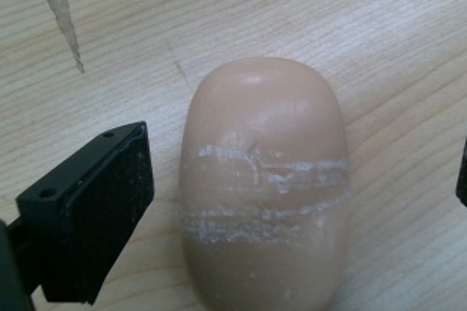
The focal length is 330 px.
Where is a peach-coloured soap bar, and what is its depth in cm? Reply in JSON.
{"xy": [265, 190], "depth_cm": 10.1}
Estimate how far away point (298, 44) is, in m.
0.132
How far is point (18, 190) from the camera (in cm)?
12.5
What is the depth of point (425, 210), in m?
0.129
